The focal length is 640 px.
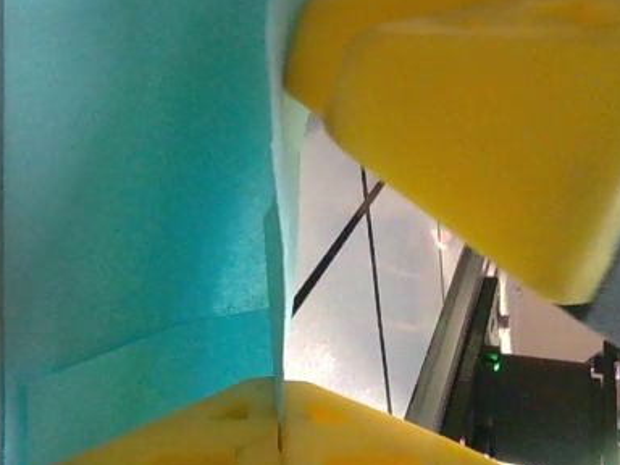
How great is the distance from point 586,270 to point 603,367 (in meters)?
0.319

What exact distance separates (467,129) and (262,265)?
0.165 feet

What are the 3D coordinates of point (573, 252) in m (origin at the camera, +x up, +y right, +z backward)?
(-0.002, 0.030, -0.076)

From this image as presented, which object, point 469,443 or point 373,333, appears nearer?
point 373,333

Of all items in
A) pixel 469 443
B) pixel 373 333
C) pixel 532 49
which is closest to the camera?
pixel 532 49

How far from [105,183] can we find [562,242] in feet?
0.197

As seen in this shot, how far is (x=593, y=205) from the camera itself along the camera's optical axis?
0.242 ft

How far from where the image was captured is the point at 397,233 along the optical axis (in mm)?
242

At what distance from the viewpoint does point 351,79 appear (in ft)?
0.264

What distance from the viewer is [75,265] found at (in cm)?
8.5

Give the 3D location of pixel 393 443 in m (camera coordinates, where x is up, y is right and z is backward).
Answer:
(-0.024, 0.009, -0.075)

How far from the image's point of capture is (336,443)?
7.4 cm

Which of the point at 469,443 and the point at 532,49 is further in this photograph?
the point at 469,443

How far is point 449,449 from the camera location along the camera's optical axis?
0.074 m

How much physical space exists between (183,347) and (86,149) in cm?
3.7

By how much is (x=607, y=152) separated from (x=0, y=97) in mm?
69

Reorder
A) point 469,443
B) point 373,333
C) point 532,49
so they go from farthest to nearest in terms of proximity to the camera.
point 469,443, point 373,333, point 532,49

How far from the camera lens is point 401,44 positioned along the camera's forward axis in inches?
3.02

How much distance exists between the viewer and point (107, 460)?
0.069m

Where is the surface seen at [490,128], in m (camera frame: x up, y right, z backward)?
(0.012, 0.021, -0.076)

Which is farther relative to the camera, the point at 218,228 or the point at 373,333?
the point at 373,333

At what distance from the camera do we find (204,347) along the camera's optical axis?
4.23 inches
